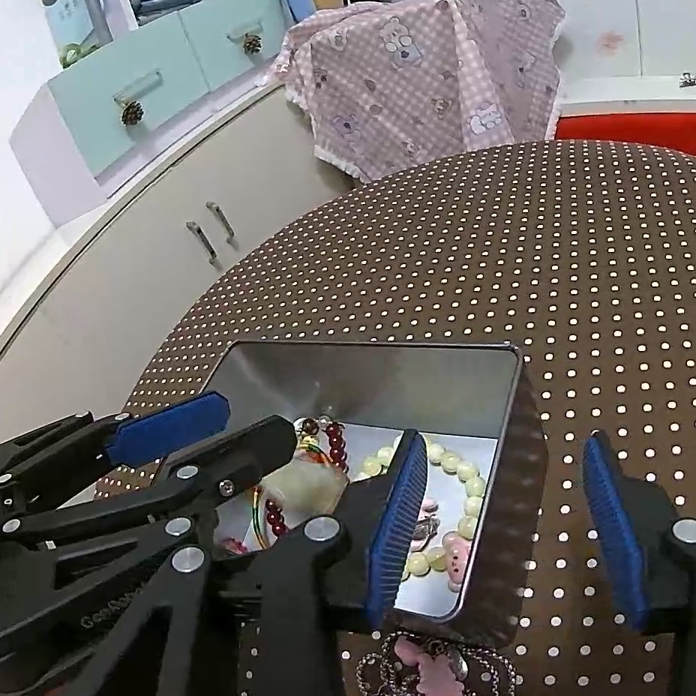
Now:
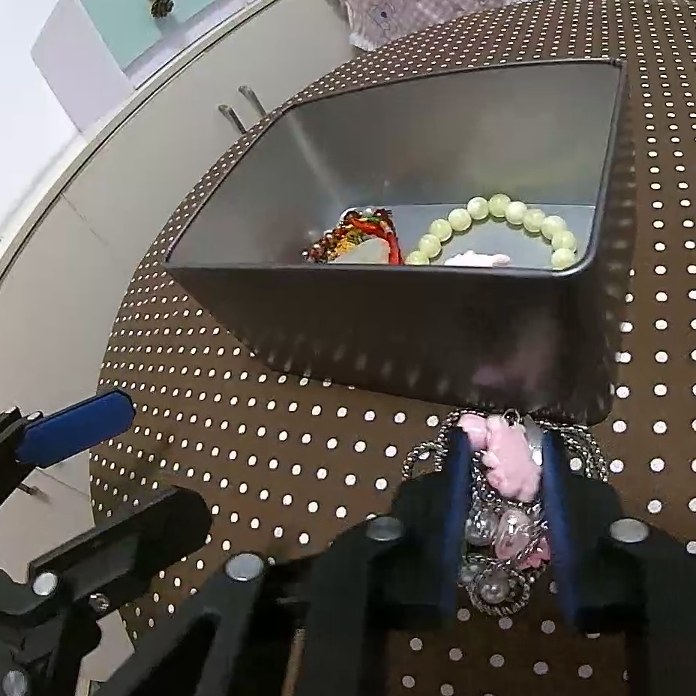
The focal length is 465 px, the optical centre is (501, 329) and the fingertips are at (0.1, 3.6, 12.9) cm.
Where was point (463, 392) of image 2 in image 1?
[397, 623]
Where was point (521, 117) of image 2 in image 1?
[435, 379]
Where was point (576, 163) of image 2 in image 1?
[483, 415]
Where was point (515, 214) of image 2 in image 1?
[434, 454]
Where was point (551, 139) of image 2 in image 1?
[461, 399]
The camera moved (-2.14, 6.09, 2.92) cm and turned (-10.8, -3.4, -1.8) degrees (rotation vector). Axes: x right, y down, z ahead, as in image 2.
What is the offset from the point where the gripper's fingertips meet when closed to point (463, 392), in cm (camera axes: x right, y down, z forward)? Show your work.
In image 1: (397, 623)
Lens distortion: too large to triangulate
Depth ≈ 13.5 cm
Right of the camera = (x − centre x) × depth ÷ focal length = (463 − 501) × 13.5 ÷ 465 = -1.1 cm
Down from the camera = (y − centre y) × depth ÷ focal length = (392 − 329) × 13.5 ÷ 465 = 1.8 cm
From the fingertips = (right, down, depth) − fingertips = (-1.1, 1.8, 13.5) − (0.1, 3.6, 12.9) = (-1.2, -1.8, 0.6) cm
Between the fingers? maybe
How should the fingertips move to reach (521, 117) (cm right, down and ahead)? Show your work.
In image 1: (435, 379)
Lens distortion: too large to triangulate
Depth ≈ 15.3 cm
Right of the camera ≈ 0.7 cm
Down from the camera ≈ -7.5 cm
From the fingertips = (right, down, depth) − fingertips = (0.7, -7.5, 15.3) − (0.1, 3.6, 12.9) = (0.6, -11.1, 2.4) cm
Between the fingers? no
